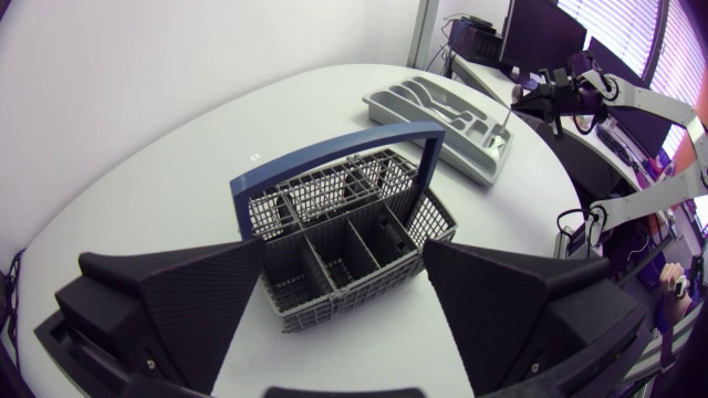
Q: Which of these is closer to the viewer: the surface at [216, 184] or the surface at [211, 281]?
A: Looks like the surface at [211, 281].
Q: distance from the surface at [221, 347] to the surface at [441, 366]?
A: I'd say 31.4 cm.
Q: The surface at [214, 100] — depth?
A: It's 62.0 cm away.
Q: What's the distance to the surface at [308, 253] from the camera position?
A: Estimated at 25.5 cm.
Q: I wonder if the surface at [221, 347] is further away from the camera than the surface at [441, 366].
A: No
